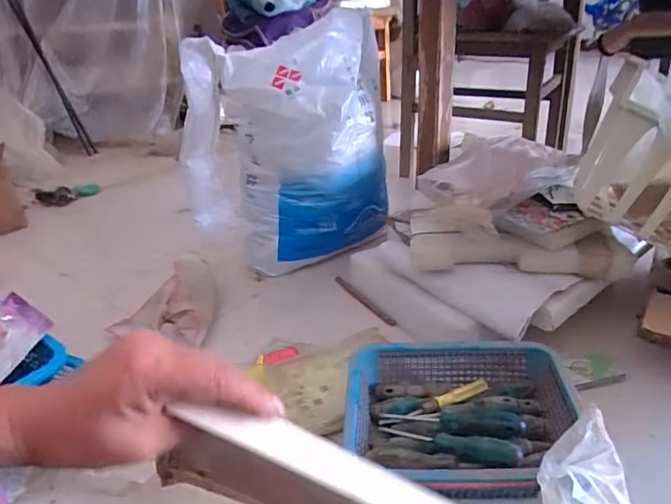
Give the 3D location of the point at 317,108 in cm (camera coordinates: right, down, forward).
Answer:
(-3.0, -24.3, 84.2)

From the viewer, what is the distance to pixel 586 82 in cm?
149.0

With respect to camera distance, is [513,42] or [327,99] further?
[513,42]

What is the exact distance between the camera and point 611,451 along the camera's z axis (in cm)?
47.8

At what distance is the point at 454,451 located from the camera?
0.553m

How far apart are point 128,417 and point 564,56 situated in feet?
5.611

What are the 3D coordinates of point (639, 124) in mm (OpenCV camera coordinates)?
(423, -178, 654)

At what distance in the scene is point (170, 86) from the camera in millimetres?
1858

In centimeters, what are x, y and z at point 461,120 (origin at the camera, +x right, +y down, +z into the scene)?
(40.7, -42.4, 156.1)

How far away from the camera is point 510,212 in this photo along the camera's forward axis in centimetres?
75.1

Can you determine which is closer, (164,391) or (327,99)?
(164,391)

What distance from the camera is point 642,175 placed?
68.4 centimetres

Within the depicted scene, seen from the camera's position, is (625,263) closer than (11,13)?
Yes

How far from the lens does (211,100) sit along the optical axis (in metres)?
0.778

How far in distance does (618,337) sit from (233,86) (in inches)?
31.20

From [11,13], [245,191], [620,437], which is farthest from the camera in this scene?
[11,13]

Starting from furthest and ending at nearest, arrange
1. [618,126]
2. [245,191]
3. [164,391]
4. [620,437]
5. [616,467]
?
[245,191] > [618,126] > [620,437] > [616,467] > [164,391]

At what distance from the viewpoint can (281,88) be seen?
31.26 inches

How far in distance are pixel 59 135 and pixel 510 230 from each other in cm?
173.5

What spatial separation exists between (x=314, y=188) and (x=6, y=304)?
19.67 inches

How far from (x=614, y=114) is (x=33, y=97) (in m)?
1.872

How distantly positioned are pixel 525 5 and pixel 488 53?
0.247 metres

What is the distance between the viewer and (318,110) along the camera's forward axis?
2.774 feet
